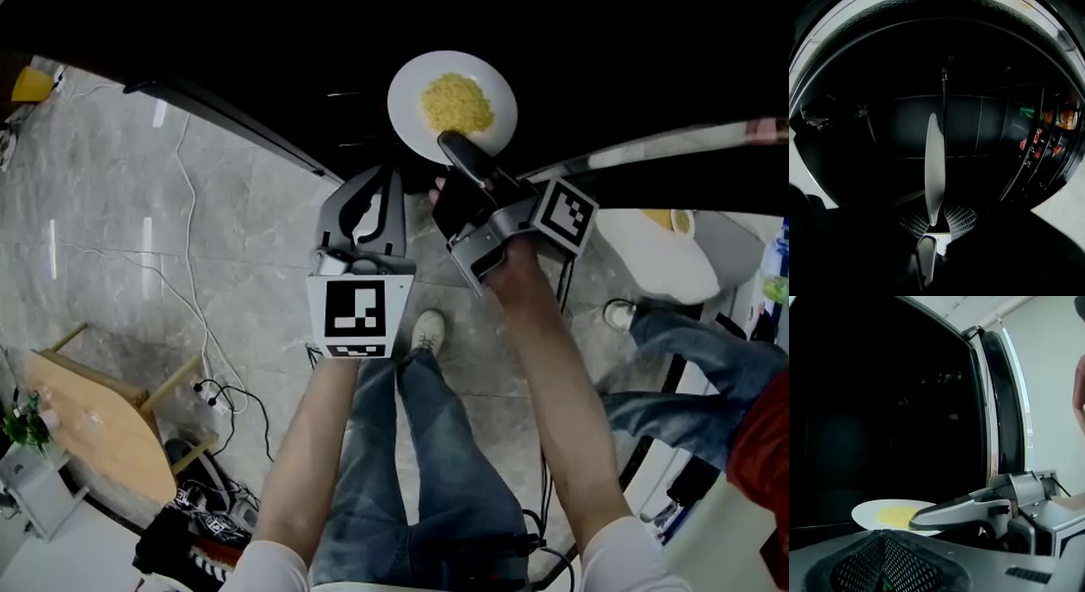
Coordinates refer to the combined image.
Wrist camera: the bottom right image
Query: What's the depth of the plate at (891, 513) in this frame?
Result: ~17.7 cm
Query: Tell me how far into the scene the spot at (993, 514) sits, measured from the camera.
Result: ~13.6 cm
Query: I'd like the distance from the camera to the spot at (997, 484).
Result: ~16.9 cm
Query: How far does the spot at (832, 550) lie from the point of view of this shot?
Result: ~5.0 cm
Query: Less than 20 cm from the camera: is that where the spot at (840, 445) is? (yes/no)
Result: No
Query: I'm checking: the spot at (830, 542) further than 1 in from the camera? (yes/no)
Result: Yes
